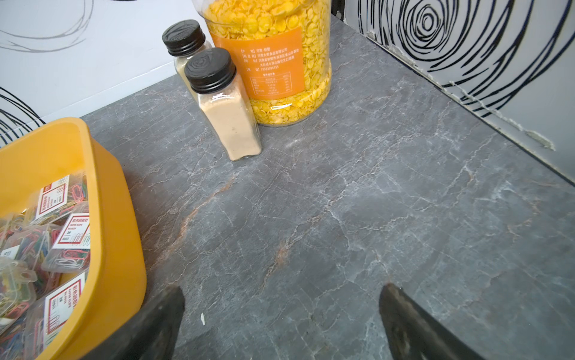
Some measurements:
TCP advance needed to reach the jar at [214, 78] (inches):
4.7
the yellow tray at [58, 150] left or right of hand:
left
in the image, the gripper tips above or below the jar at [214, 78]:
below
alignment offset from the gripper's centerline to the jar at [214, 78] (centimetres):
left: 5.7 / up: 8.3
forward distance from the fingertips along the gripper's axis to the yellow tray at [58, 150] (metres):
0.168
